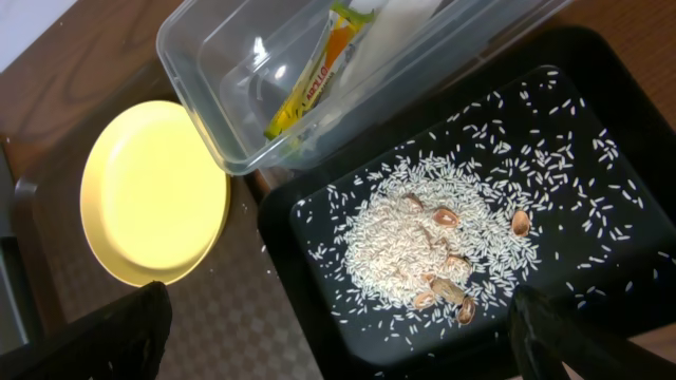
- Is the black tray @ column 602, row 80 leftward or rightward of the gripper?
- Right.
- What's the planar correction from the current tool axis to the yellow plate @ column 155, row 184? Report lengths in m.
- Left by 0.189m, then down by 0.073m.
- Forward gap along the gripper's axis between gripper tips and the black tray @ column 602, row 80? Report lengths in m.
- Roughly 0.174m.
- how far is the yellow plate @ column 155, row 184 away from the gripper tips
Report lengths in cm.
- Roughly 32.4cm.
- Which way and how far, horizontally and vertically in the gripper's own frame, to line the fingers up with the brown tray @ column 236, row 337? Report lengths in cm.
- Left by 9.3cm, then down by 18.7cm.
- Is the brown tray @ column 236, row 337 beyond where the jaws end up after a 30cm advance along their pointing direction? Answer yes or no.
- No.
